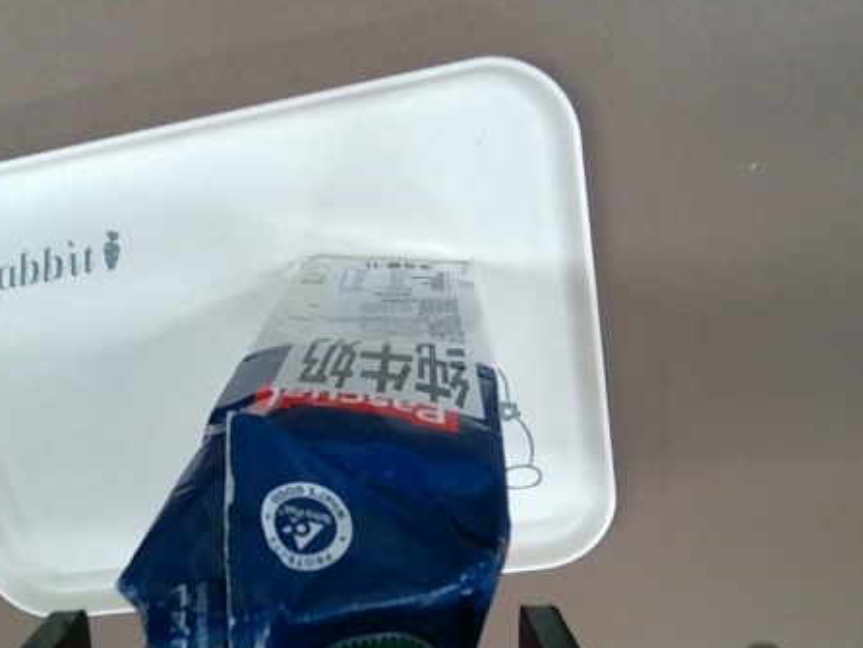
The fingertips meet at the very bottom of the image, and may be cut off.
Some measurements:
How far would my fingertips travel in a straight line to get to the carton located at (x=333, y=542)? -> about 4.0 cm
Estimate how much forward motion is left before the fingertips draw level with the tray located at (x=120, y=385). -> about 17.2 cm
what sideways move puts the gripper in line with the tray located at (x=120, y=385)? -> 9.1 cm left
